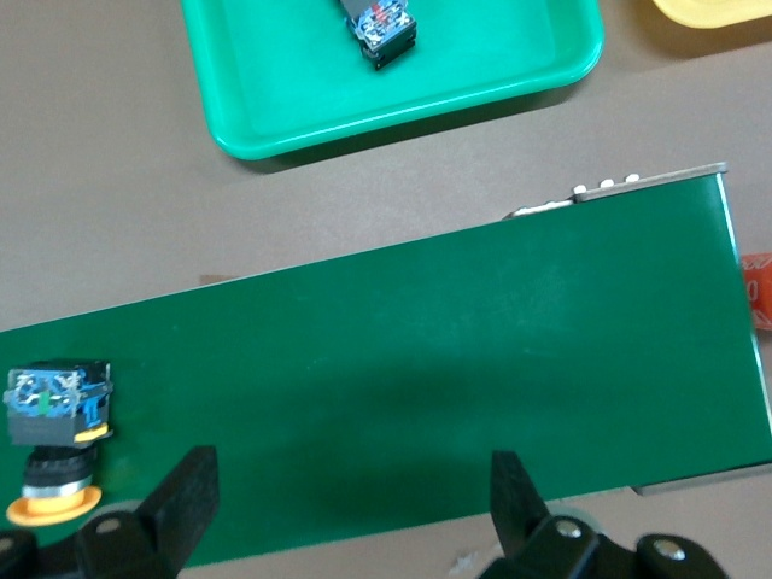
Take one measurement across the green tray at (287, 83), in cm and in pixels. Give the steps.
Actual size ~ 23.7 cm
Edge pixels: (199, 79), (577, 79)
Apparent size = 577 - 199 = 378 px
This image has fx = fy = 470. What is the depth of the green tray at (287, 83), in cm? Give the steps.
Depth = focal length * actual size / apparent size = 470 * 23.7 / 378 = 29.5 cm
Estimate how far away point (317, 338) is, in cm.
24.7
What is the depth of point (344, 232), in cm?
31.8
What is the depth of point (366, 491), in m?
0.25
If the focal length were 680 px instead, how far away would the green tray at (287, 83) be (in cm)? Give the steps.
Depth = focal length * actual size / apparent size = 680 * 23.7 / 378 = 42.6 cm
